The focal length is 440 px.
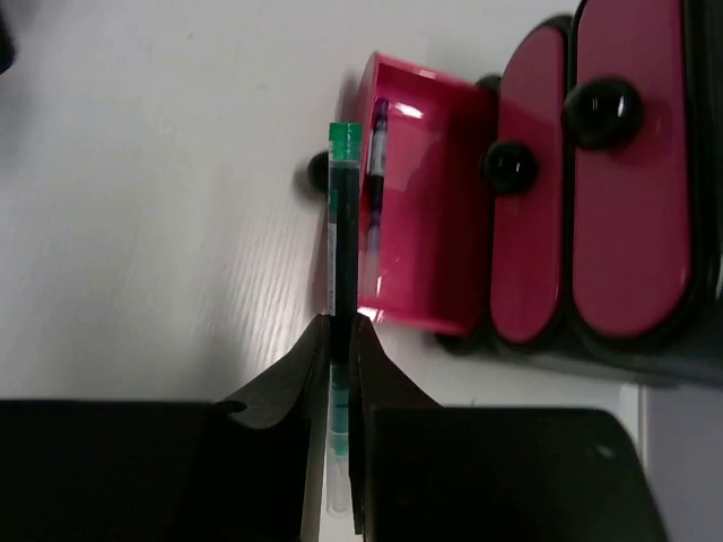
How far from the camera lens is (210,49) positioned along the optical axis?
28.2 centimetres

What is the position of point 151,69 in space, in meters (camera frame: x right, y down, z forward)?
(-0.127, -0.126, 0.266)

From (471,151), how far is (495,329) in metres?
0.15

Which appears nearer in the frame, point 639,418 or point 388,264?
point 388,264

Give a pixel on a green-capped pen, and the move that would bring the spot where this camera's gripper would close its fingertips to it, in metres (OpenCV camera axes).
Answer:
(341, 216), offset (0.001, -0.034, -0.022)

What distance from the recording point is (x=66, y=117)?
243mm

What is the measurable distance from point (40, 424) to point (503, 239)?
236mm

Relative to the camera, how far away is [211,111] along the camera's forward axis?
0.904ft

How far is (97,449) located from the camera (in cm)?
3.2

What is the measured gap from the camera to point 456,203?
1.051 ft

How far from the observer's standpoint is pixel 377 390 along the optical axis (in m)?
0.09

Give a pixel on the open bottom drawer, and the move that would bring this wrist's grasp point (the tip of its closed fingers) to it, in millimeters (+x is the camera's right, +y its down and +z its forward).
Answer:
[435, 226], offset (58, -53, 163)

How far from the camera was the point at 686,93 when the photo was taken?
161mm

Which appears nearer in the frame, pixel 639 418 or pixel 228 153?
pixel 228 153

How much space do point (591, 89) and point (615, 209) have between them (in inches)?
1.93

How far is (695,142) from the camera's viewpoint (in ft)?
0.51

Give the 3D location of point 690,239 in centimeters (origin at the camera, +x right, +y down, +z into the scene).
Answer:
(11.2, -1.3, 14.9)

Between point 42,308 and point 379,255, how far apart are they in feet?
0.63

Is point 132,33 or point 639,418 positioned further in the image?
point 639,418
